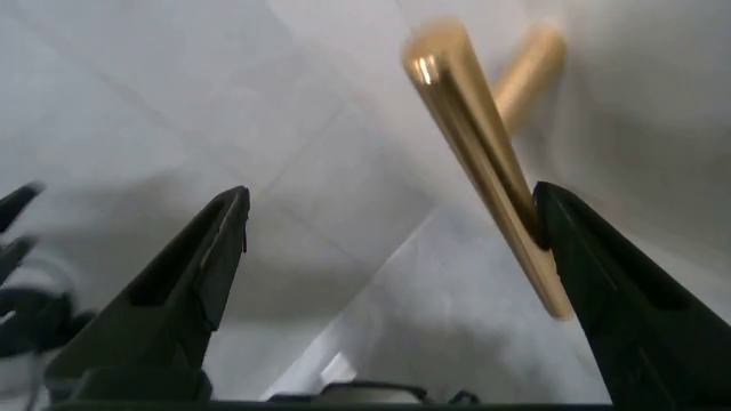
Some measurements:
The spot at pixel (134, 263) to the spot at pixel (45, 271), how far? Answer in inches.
5.3 inches

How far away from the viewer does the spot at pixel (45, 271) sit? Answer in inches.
25.9 inches

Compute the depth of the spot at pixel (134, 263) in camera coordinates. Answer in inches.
29.0 inches

